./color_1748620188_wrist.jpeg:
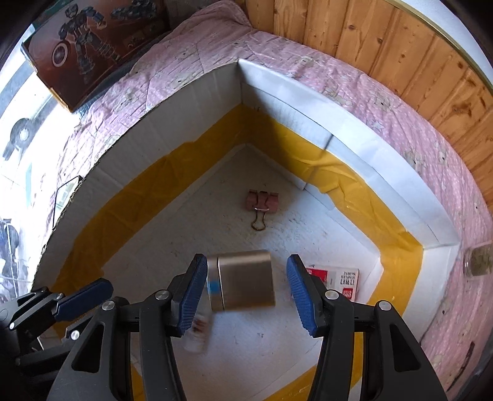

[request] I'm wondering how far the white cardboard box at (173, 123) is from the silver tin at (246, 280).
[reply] 12.8 cm
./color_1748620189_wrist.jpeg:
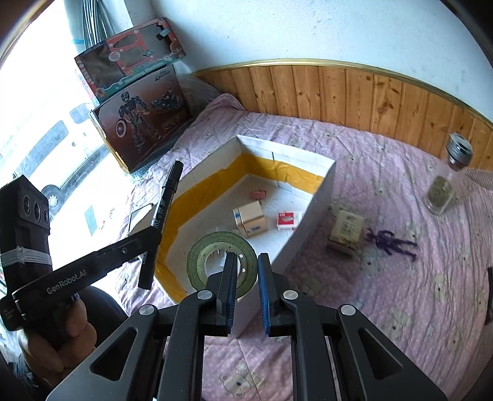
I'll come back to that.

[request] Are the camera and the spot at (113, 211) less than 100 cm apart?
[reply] yes
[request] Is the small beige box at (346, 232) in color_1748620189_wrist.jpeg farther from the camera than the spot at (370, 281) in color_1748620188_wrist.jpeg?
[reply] yes
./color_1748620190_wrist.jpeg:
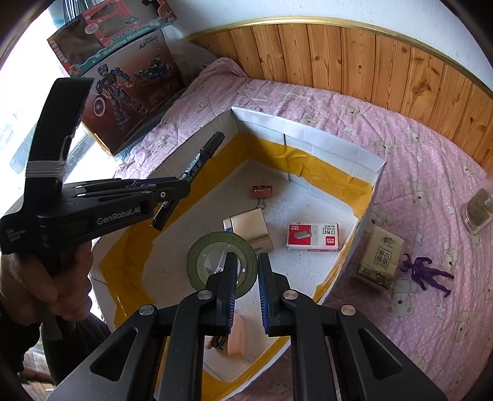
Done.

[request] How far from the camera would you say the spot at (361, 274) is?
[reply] 18.6 cm
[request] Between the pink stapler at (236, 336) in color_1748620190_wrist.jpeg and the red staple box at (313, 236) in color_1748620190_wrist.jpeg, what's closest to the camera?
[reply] the pink stapler
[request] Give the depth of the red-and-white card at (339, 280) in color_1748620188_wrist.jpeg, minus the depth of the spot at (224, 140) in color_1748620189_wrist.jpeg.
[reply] -47.3 cm
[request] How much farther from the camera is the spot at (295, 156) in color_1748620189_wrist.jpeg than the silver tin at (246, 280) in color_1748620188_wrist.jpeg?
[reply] 18.6 cm
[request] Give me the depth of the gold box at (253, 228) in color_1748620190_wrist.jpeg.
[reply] 22.5 cm
